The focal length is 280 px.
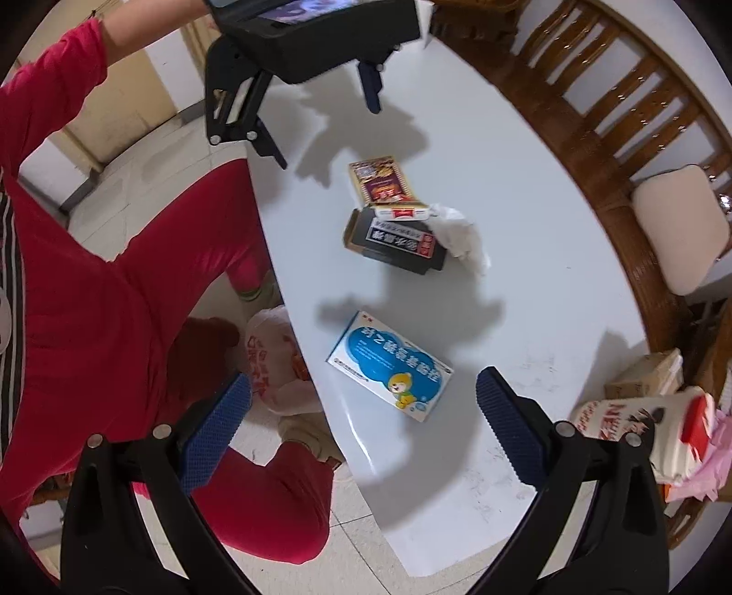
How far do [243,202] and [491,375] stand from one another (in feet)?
1.61

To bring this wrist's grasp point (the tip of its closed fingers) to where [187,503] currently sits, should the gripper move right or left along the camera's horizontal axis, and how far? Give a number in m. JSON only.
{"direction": "left", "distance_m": 0.041}

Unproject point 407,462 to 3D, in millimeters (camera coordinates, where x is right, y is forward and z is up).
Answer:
(42, 252, -174)

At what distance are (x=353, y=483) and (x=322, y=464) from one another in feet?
0.53

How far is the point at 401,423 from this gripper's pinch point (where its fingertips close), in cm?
16.9

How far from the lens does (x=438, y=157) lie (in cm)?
35.2

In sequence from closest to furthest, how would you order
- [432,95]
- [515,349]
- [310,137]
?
[515,349] → [310,137] → [432,95]

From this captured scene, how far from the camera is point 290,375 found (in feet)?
2.23

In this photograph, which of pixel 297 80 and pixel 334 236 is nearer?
pixel 297 80

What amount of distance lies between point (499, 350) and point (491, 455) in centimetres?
12.0

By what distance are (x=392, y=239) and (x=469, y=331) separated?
129 mm

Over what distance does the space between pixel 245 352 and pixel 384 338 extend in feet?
2.17

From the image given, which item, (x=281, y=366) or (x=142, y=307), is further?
(x=281, y=366)

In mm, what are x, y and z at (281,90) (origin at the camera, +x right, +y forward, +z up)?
(-152, 392, 366)

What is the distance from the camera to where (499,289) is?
30.3 cm

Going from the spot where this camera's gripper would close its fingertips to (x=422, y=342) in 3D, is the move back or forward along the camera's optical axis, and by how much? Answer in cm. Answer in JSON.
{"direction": "forward", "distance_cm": 15.7}

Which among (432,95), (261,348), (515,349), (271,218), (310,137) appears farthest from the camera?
(261,348)

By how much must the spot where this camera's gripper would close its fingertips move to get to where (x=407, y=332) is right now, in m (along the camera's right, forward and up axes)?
(0.042, 0.160, -0.004)

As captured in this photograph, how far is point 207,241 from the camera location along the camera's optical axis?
42.8cm

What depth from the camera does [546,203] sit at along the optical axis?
340 millimetres

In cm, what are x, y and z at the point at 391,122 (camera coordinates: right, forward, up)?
(3.9, 36.9, 25.9)

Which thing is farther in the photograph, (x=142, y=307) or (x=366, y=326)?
(x=142, y=307)

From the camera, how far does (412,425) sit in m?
0.26

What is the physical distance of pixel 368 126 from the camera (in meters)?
0.36

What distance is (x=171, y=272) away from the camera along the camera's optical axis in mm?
388

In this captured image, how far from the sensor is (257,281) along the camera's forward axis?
2.124 ft

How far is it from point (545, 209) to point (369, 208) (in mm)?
261
